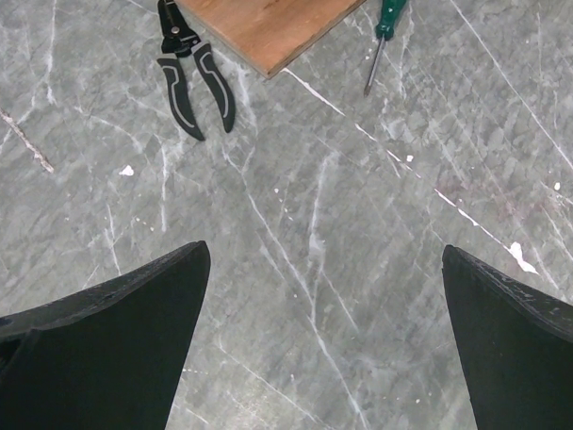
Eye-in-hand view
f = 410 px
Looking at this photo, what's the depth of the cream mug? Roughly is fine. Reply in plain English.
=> I don't see any cream mug in this image.
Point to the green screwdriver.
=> (387, 15)
